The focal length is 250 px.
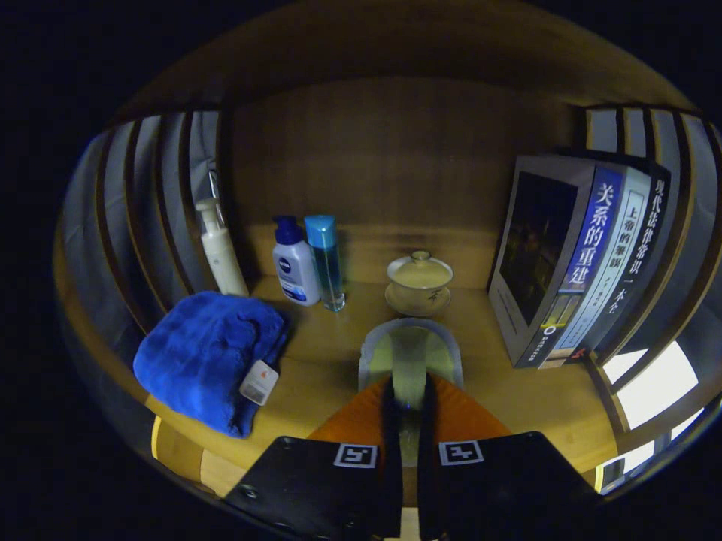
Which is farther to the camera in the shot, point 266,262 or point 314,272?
point 266,262

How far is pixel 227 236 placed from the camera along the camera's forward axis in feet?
1.102

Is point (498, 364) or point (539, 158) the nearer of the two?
point (539, 158)

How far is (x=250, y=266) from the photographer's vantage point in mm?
470

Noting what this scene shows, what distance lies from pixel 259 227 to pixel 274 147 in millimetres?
161

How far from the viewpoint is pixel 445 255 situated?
354 mm

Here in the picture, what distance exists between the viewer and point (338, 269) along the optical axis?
32.7 cm

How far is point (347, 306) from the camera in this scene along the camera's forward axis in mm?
360

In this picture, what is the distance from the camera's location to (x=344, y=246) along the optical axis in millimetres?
391

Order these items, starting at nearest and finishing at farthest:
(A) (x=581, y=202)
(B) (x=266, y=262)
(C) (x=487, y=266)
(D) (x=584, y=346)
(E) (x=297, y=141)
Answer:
(A) (x=581, y=202), (D) (x=584, y=346), (E) (x=297, y=141), (C) (x=487, y=266), (B) (x=266, y=262)

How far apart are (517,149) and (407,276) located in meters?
0.248

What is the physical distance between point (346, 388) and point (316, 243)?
190 mm

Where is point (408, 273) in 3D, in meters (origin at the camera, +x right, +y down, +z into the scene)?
(0.059, 0.004, 0.303)

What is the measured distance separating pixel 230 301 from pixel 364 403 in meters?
0.225

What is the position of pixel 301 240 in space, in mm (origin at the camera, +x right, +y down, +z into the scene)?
(-81, -46, 325)

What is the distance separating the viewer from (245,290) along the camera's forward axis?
0.388 meters

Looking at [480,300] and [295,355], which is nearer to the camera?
[295,355]

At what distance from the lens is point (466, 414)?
0.262 feet

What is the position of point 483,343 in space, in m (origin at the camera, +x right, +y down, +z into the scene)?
(0.147, 0.103, 0.263)

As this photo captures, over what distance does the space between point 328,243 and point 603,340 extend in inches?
13.90

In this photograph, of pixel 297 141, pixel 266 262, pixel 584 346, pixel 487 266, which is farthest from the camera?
pixel 266 262

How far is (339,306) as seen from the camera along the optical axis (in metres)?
0.352

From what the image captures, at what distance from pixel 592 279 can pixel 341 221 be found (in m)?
0.331
